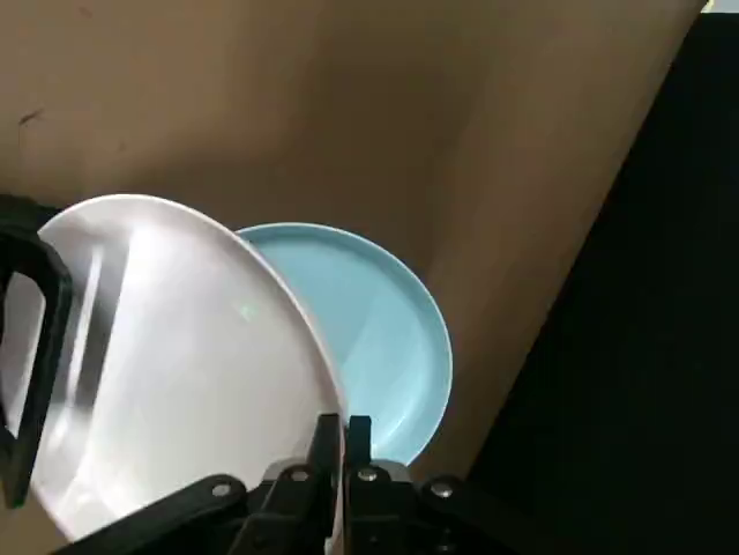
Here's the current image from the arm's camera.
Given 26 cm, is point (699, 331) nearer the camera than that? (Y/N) N.
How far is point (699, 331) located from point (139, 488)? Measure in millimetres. Roughly 595 mm in a straight line.
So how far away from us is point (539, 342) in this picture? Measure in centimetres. Maybe 66.6 cm.
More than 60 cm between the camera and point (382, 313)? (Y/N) N.
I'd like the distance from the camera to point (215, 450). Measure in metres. Approximately 0.180 m.
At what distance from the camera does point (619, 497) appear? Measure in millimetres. 560 mm or so.
